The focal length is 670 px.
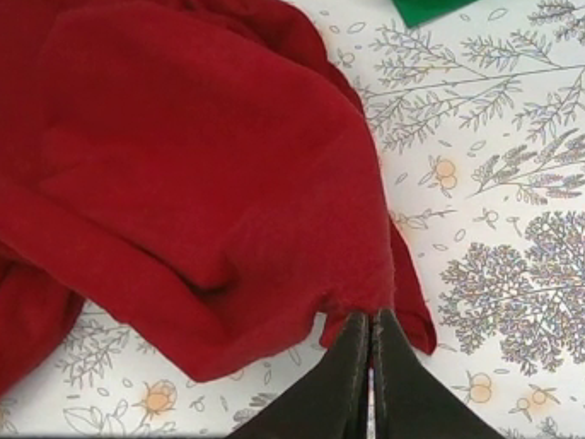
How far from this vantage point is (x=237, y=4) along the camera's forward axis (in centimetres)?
37.4

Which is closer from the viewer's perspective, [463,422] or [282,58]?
[463,422]

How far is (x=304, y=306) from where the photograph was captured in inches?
10.27

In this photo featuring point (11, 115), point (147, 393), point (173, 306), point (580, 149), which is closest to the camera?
point (173, 306)

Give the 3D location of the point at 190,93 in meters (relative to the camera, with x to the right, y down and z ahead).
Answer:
(-0.050, -0.063, 0.345)

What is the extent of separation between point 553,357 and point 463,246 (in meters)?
0.074

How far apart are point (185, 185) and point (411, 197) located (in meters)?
0.120

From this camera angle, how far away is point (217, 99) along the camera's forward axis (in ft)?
1.108

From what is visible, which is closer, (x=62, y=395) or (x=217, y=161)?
(x=217, y=161)

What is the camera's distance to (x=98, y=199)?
1.209 feet

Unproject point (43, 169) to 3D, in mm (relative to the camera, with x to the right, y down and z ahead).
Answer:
(-140, -28, 401)

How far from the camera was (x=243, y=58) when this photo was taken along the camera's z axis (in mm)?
322

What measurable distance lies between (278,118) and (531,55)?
147mm

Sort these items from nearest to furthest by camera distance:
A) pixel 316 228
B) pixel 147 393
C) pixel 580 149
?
pixel 316 228
pixel 580 149
pixel 147 393

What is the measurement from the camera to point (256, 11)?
37.2 centimetres

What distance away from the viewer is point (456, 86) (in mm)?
365

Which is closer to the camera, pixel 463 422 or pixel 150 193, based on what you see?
pixel 463 422

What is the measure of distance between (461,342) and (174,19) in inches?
8.60

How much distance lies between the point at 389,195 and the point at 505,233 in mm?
66

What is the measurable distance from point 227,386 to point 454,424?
305mm

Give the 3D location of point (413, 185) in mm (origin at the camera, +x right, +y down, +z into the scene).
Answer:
(67, -19, 363)

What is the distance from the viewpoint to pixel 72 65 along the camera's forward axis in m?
0.377

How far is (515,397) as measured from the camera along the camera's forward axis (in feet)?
1.089
